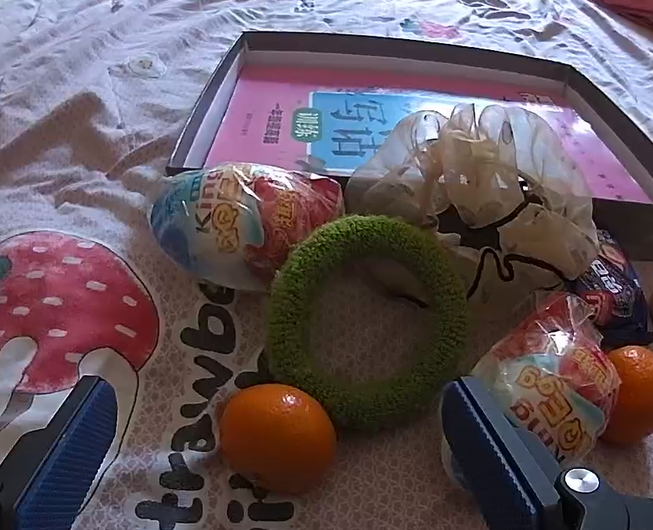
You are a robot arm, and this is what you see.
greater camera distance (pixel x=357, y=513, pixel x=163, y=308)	Pixel x=163, y=308
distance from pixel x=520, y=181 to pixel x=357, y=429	0.107 m
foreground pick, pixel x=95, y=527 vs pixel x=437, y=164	Pixel x=95, y=527
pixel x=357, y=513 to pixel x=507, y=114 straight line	0.151 m
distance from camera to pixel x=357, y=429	0.163 m
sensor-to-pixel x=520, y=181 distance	0.169 m
